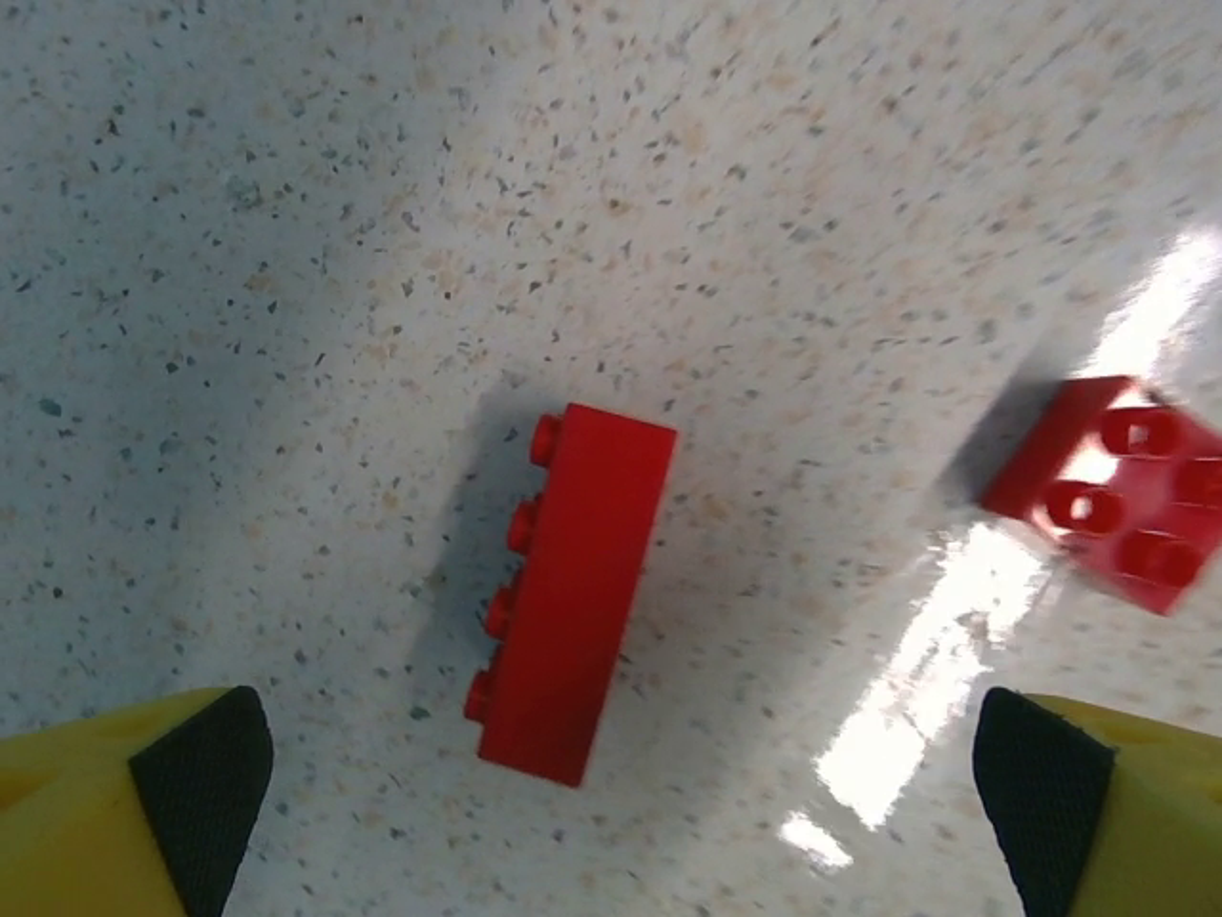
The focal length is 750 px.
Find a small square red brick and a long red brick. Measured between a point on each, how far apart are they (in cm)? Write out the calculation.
Small square red brick: at (1117, 512), depth ≈ 12.6 cm
Long red brick: at (573, 593), depth ≈ 13.1 cm
Difference in the image plane ≈ 9.4 cm
Depth difference = 13.1 − 12.6 = 0.5 cm
Distance = √(difference in the image plane² + depth difference²) = √(9.4² + 0.5²) = 9.4 cm
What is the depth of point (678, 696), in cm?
15.6
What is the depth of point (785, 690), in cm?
15.4
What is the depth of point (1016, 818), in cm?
8.4
